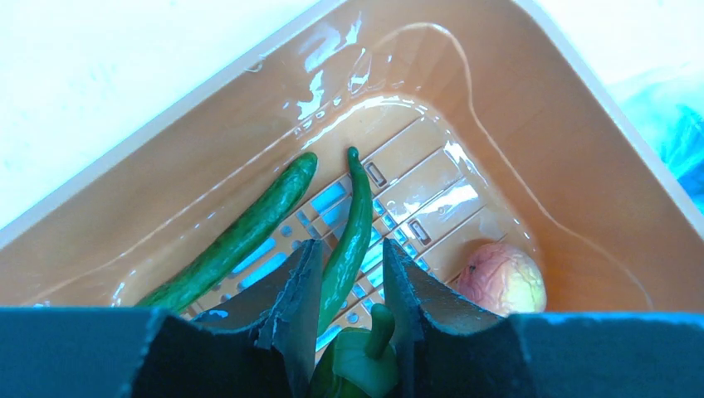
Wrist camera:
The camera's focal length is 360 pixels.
In camera coordinates, the tub @ (581, 133) has a depth of 18.6 cm.
Judging by eye, point (477, 261) is 28.2 cm from the camera.
Point (402, 331) lies at roughly 9.6 cm from the camera.
